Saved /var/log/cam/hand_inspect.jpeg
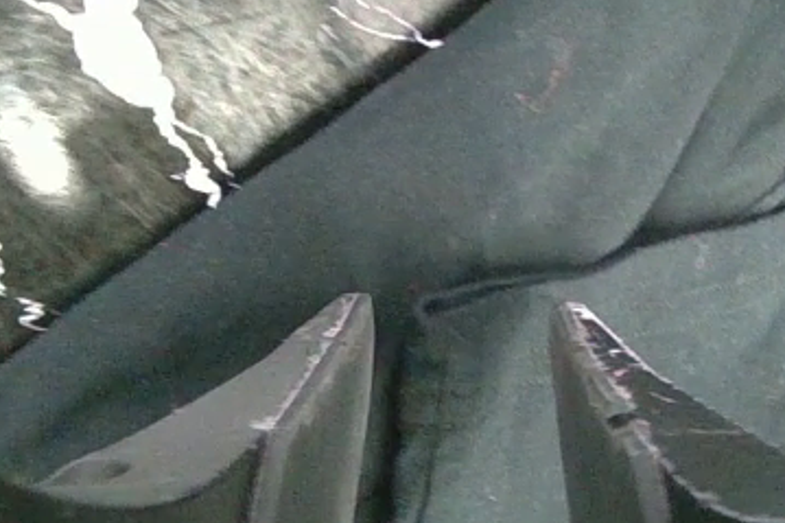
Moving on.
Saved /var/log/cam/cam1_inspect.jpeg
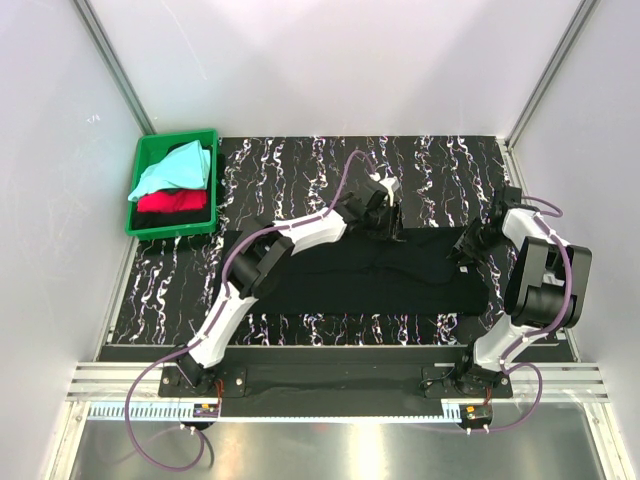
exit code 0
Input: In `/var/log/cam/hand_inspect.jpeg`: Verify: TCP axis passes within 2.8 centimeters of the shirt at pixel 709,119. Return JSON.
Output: {"answer": false}
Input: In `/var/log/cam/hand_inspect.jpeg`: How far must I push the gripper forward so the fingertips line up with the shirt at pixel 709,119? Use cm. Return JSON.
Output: {"answer_cm": 6.2}
